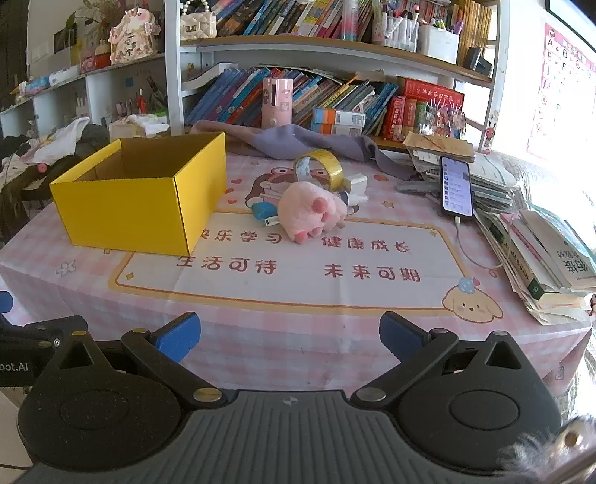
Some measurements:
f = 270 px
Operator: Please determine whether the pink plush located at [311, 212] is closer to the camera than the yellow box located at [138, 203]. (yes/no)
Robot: No
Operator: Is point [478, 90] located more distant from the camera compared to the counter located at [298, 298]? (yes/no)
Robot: Yes
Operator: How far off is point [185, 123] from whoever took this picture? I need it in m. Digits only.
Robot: 0.803
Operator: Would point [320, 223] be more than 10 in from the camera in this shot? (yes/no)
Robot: Yes
